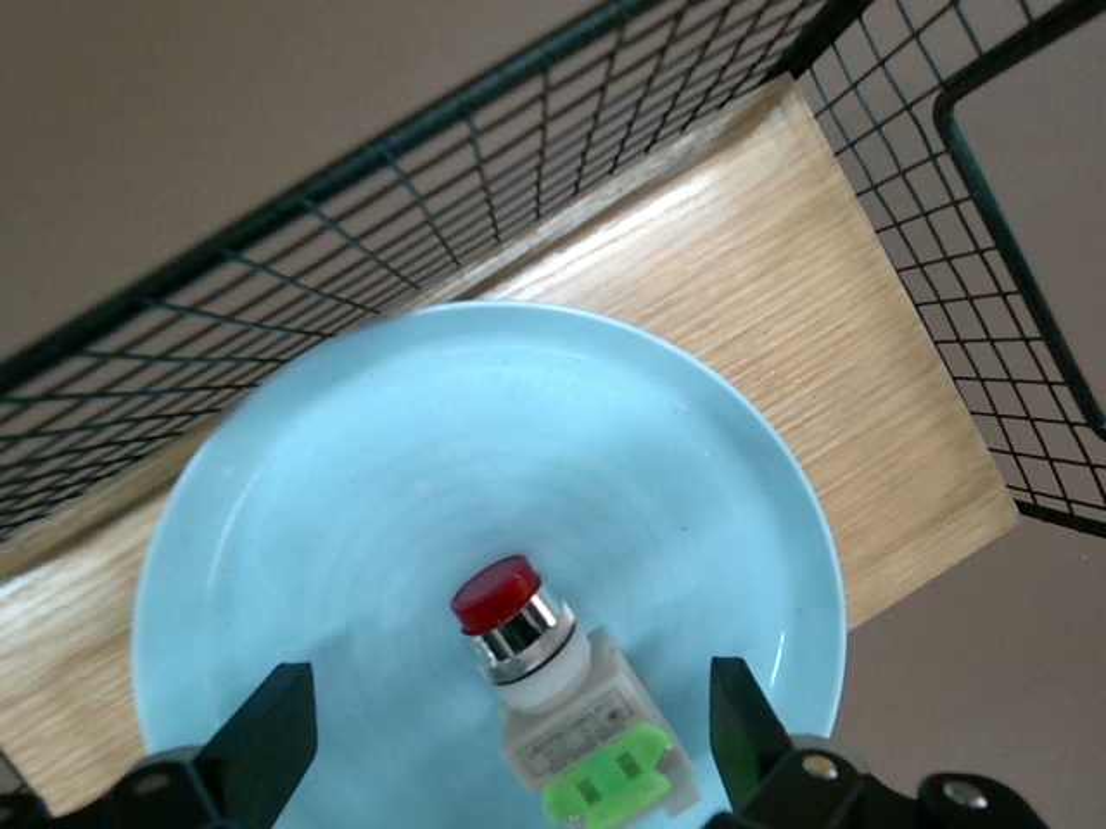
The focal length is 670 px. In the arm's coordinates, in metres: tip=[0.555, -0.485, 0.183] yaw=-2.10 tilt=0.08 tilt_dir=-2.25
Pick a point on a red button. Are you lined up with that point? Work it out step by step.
Red button: at (505, 586)
Spot straight below the gripper: (516, 672)
Gap right in the image ≈ -0.001 m
Gap up in the image ≈ 0.020 m
Image right, in the arm's axes = (cos(yaw), sin(yaw)) = (cos(-2.10), sin(-2.10)) = (-0.505, -0.863)
Image up, in the arm's axes = (-sin(yaw), cos(yaw)) = (0.863, -0.505)
Move = gap right × image right + gap up × image up = -0.001 × (-0.505, -0.863) + 0.020 × (0.863, -0.505) = (0.018, -0.009) m
New position = tip + move = (0.555, -0.485) + (0.018, -0.009) = (0.573, -0.494) m
Distance to move = √(0.018² + (-0.009)²) = 0.02012 m
Lined up (within 0.02 m)? 0.02012 ≥ 0.02, so no
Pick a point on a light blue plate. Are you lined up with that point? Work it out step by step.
Light blue plate: at (446, 439)
Spot straight below the gripper: (516, 672)
Gap right in the image ≈ -0.017 m
Gap up in the image ≈ 0.055 m
Image right, in the arm's axes = (cos(yaw), sin(yaw)) = (cos(-2.10), sin(-2.10)) = (-0.505, -0.863)
Image up, in the arm's axes = (-sin(yaw), cos(yaw)) = (0.863, -0.505)
Move = gap right × image right + gap up × image up = -0.017 × (-0.505, -0.863) + 0.055 × (0.863, -0.505) = (0.056, -0.013) m
New position = tip + move = (0.555, -0.485) + (0.056, -0.013) = (0.611, -0.498) m
Distance to move = √(0.056² + (-0.013)²) = 0.057 m
Lined up (within 0.02 m)? 0.057 ≥ 0.02, so no
